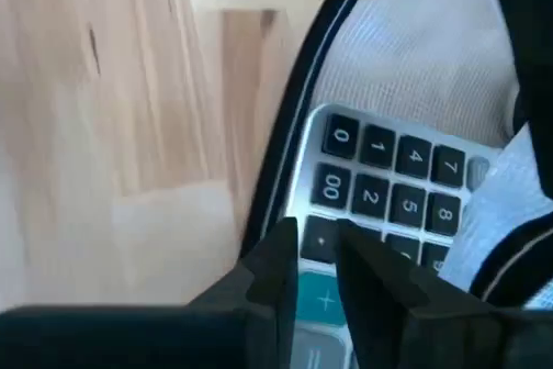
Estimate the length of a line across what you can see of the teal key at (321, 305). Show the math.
True size ≈ 1.7 cm
Edge pixels: (320, 323), (324, 275)
Apparent size = √((324 − 320)² + (323 − 275)²) = 48 px
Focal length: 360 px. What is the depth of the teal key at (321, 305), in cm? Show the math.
Distance = focal length × true size / apparent size = 360 × 1.7 / 48 = 12.8 cm
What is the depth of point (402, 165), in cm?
14.4
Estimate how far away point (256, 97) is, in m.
0.150
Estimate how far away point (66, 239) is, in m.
0.115
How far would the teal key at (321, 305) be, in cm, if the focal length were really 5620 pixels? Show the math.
Distance = focal length × true size / apparent size = 5620 × 1.7 / 48 = 199.0 cm
